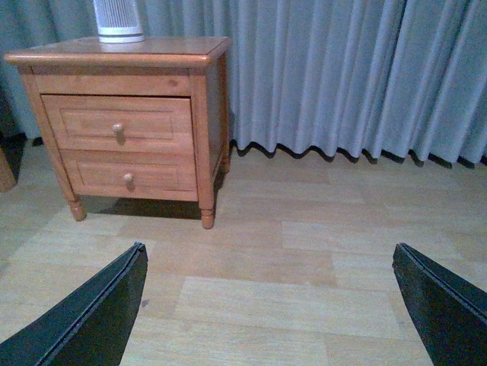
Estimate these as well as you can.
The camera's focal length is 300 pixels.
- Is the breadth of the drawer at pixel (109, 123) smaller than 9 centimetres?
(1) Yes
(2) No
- 2
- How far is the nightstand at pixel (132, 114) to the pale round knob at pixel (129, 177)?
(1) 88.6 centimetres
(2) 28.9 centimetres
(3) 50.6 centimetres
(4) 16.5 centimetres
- 4
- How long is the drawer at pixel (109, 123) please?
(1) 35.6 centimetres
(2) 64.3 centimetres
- 1
